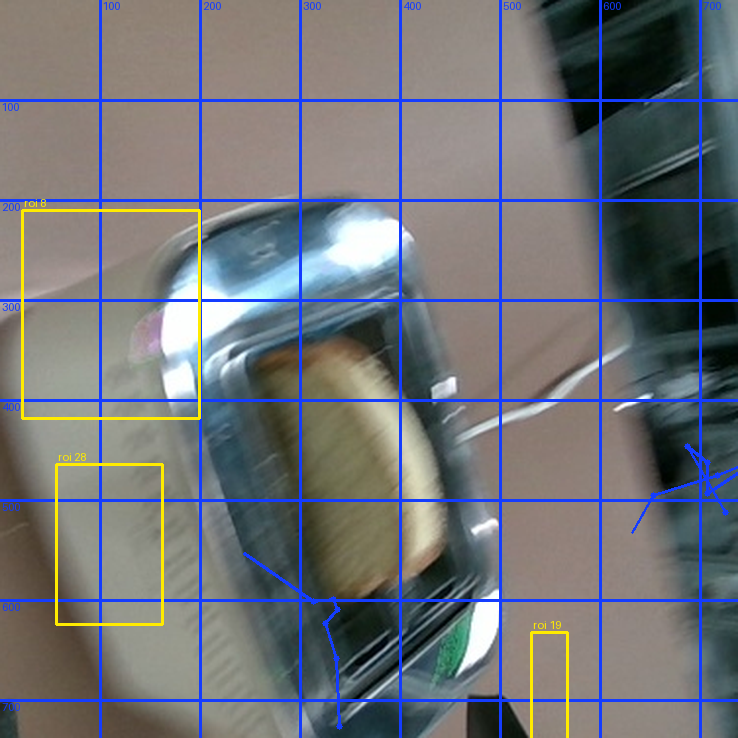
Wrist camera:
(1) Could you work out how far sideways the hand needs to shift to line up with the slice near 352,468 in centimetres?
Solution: 3.4 cm to the right
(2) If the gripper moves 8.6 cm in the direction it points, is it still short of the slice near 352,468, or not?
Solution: yes
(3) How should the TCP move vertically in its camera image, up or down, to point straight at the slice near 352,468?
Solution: up
